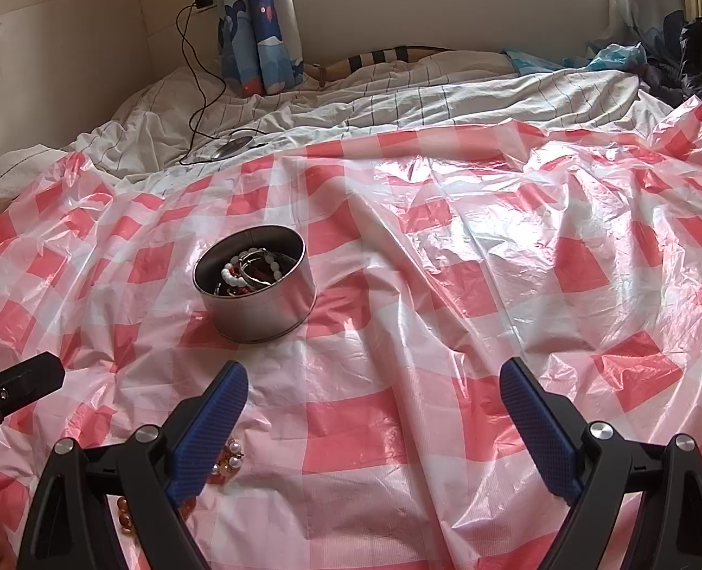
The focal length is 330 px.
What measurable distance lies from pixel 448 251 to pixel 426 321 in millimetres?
84

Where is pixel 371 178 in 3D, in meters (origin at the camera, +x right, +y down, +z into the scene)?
(0.026, -0.136, 0.412)

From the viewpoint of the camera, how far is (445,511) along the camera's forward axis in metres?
0.122

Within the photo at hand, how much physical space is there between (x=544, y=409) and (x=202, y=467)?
0.096 meters

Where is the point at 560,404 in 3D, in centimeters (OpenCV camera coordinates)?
(5.9, 3.5, 7.7)

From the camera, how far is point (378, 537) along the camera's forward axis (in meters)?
0.125

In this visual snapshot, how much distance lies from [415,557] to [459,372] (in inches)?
4.39

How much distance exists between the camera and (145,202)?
505 mm

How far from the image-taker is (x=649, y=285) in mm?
196

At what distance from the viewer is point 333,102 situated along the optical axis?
2.466 feet

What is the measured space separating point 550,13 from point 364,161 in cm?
102.3

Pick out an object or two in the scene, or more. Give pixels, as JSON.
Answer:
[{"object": "white bead bracelet", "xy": [242, 275]}]

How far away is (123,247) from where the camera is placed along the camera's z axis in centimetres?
39.5

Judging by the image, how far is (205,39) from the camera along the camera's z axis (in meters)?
0.830

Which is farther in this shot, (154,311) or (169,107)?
(169,107)

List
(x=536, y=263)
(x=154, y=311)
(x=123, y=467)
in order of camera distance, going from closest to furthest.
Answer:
(x=123, y=467) → (x=536, y=263) → (x=154, y=311)

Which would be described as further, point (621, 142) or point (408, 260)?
point (621, 142)

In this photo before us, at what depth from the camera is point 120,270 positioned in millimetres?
343
